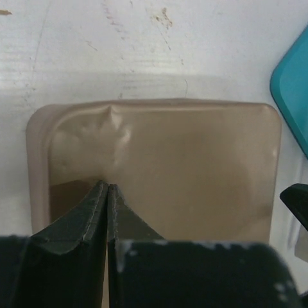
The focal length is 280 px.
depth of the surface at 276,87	12.1 in
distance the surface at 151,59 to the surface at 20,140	4.8 in
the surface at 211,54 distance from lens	10.3 in
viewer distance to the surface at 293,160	14.0 in
